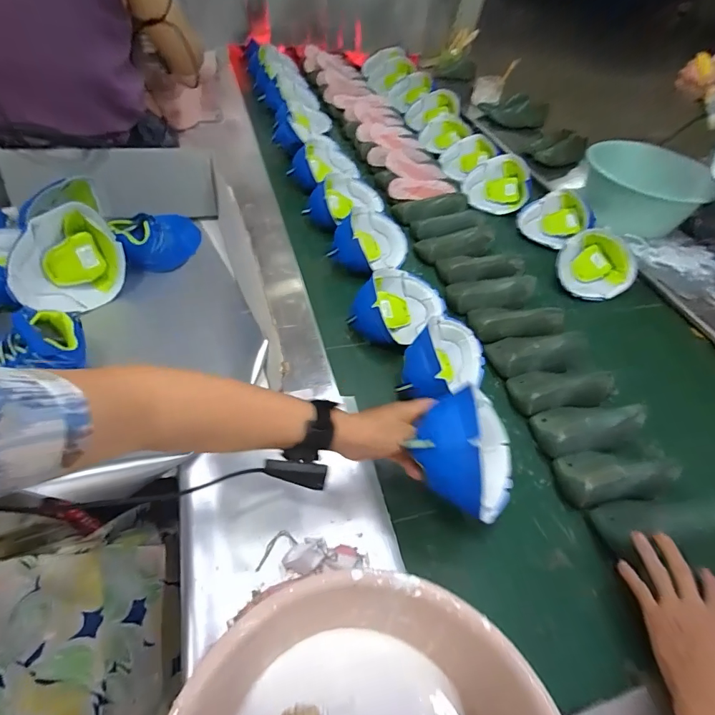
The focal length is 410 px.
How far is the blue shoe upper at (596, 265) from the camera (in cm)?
91.7
